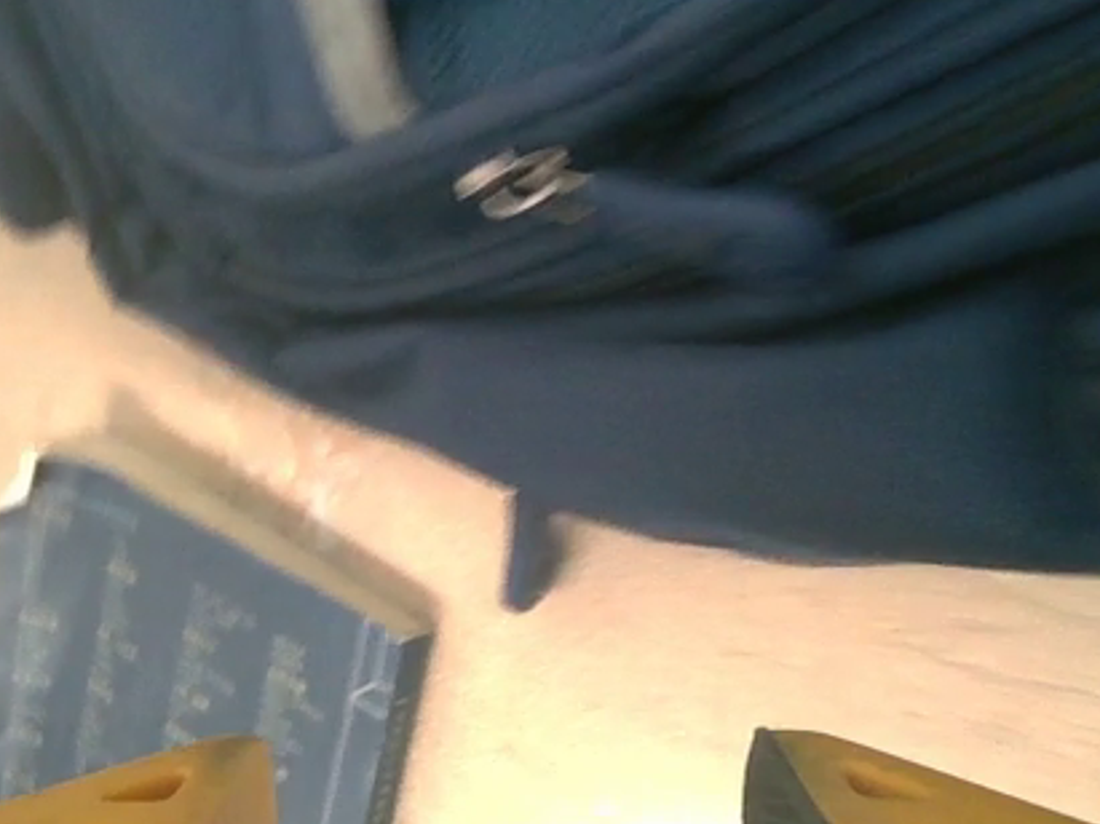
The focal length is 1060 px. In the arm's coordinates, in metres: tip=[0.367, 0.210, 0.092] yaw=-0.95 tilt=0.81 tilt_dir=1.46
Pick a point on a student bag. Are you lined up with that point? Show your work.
Student bag: pixel (809, 89)
Spot straight below the gripper: (852, 646)
Gap right in the image ≈ 0.016 m, after correcting for the viewing angle (in raw pixels, the point is left of the landing spot)
Gap up in the image ≈ 0.067 m
Image right, in the arm's axes = (cos(yaw), sin(yaw)) = (cos(-0.95), sin(-0.95)) = (0.582, -0.813)
Image up, in the arm's axes = (-sin(yaw), cos(yaw)) = (0.813, 0.582)
Move = gap right × image right + gap up × image up = 0.016 × (0.582, -0.813) + 0.067 × (0.813, 0.582) = (0.064, 0.026) m
Target = tip + move = (0.367, 0.210) + (0.064, 0.026) = (0.431, 0.236) m
Length of the move = √(0.064² + 0.026²) = 0.069 m
Lined up (within 0.02 m)? 0.069 ≥ 0.02, so no
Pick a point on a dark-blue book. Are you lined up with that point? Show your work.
Dark-blue book: pixel (167, 678)
Spot straight below the gripper: (852, 646)
Gap right in the image ≈ -0.160 m
Gap up in the image ≈ -0.024 m
Image right, in the arm's axes = (cos(yaw), sin(yaw)) = (cos(-0.95), sin(-0.95)) = (0.582, -0.813)
Image up, in the arm's axes = (-sin(yaw), cos(yaw)) = (0.813, 0.582)
Move = gap right × image right + gap up × image up = -0.160 × (0.582, -0.813) + (-0.024) × (0.813, 0.582) = (-0.113, 0.116) m
Target = tip + move = (0.367, 0.210) + (-0.113, 0.116) = (0.254, 0.326) m
Length of the move = √((-0.113)² + 0.116²) = 0.162 m
Lined up (within 0.02 m)? 0.162 ≥ 0.02, so no
